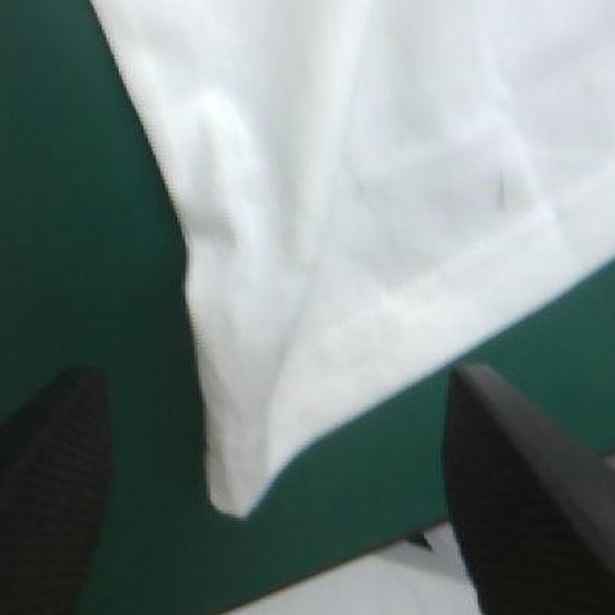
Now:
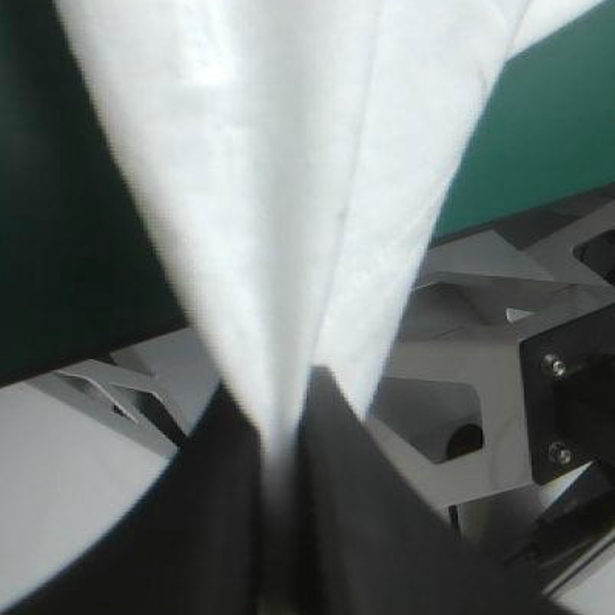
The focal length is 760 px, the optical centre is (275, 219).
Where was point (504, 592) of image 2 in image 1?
on the gripper
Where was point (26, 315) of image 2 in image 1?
[256, 542]
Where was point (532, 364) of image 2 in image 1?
out of view
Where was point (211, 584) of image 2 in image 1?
on the gripper
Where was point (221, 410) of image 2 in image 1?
on the gripper
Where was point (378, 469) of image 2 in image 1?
on the gripper
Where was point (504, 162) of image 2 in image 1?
out of view
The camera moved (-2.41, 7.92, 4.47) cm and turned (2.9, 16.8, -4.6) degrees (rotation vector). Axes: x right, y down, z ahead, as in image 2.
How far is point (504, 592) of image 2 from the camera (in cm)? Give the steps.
Match in image 1: it moves with the camera, so can't triangulate
Depth ≈ 6.3 cm
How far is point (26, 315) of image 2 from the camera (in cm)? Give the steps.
Match in image 1: (256, 542)
Lens distortion: small
Corrected for the turn = (256, 542) rotated by (-2.9, -16.8, 4.6) degrees = (-9, 597)
Disparity in y = 597 − 315 = 282 px
Pixels from centre = 597 − 219 = 378 px
Depth = (focal length × move down − pixels from centre × move ahead) ÷ disparity = (760 × 7.92 − 378 × 4.47) ÷ 282 = (6019.2 − 1689.66) ÷ 282 = 4329.54 ÷ 282 = 15.4 cm
